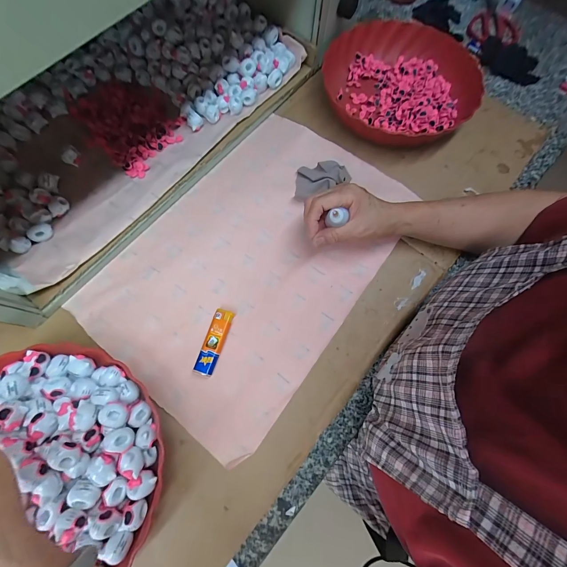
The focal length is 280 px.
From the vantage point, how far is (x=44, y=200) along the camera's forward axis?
371 mm

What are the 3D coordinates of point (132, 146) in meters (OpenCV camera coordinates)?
(-0.218, -0.198, 0.409)

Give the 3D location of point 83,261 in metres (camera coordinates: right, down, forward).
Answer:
(-0.253, -0.028, 0.357)

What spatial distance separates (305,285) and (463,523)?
0.862 ft

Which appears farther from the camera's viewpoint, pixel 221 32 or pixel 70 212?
pixel 221 32

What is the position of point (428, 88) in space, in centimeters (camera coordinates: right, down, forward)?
(24.3, -32.9, 47.6)

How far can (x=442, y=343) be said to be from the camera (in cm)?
21.2

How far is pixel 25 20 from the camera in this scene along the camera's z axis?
291 mm

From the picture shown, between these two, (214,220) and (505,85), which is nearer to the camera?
(214,220)

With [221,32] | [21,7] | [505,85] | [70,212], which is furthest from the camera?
[505,85]

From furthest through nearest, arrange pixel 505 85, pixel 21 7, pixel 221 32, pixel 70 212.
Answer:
pixel 505 85
pixel 221 32
pixel 70 212
pixel 21 7

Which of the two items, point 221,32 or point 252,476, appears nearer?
point 252,476

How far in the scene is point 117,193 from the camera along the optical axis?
395 millimetres

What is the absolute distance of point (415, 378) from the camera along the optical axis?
0.23 m

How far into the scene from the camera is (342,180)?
0.40 meters

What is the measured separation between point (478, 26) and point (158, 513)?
94.3 centimetres

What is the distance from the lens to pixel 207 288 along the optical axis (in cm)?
37.3

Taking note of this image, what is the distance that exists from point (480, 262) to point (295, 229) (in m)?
0.22

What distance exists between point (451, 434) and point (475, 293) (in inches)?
5.22

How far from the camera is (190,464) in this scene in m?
0.31

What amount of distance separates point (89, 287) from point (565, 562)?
462 millimetres

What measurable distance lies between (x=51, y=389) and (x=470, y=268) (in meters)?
0.44

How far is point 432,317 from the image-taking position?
0.28 meters
